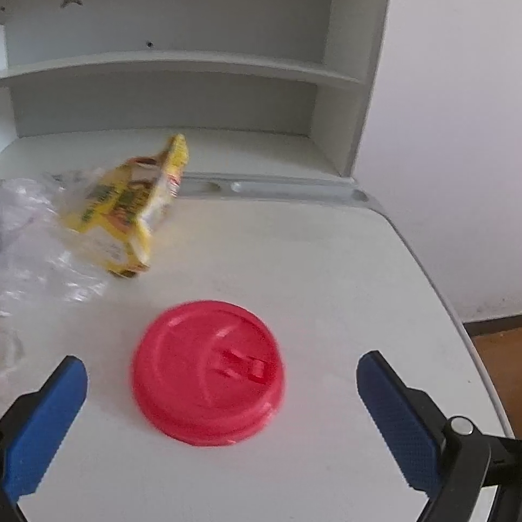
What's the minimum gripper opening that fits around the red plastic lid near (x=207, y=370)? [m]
0.078 meters
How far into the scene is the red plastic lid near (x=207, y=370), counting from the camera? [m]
0.166 meters
